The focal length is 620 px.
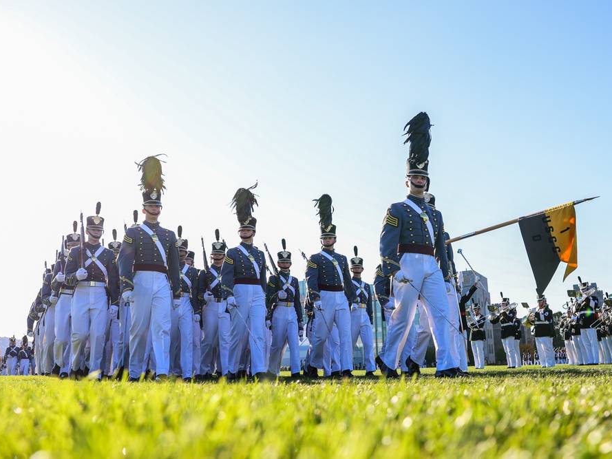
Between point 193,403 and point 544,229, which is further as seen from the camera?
point 544,229

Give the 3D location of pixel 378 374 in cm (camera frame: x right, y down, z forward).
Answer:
(143, 288, 1220)

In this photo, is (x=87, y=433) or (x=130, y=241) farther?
(x=130, y=241)

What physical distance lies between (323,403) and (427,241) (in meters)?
5.74

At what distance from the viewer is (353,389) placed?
3.99 meters

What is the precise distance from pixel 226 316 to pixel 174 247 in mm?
3878

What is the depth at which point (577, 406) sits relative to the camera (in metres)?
2.56

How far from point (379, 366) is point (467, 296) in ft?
24.2

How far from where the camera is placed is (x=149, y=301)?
9114mm

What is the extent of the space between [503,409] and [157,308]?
24.0 feet

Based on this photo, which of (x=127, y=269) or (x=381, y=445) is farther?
(x=127, y=269)

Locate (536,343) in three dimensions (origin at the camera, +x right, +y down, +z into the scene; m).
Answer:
(7.66, 3.80, 20.36)

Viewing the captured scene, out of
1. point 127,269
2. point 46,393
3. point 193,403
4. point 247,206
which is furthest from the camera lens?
point 247,206

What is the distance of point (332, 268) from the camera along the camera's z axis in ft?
40.0

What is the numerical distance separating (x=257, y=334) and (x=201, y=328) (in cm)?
497

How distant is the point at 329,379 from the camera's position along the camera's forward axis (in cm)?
868

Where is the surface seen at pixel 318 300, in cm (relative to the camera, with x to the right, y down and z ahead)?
(23, 133, 1151)

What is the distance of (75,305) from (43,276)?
5.94 meters

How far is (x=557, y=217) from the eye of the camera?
39.0 feet

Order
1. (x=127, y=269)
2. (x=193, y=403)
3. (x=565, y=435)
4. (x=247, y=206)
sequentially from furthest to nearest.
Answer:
(x=247, y=206), (x=127, y=269), (x=193, y=403), (x=565, y=435)

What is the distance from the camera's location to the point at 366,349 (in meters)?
14.3

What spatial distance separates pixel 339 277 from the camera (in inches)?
480

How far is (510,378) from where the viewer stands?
5467 millimetres
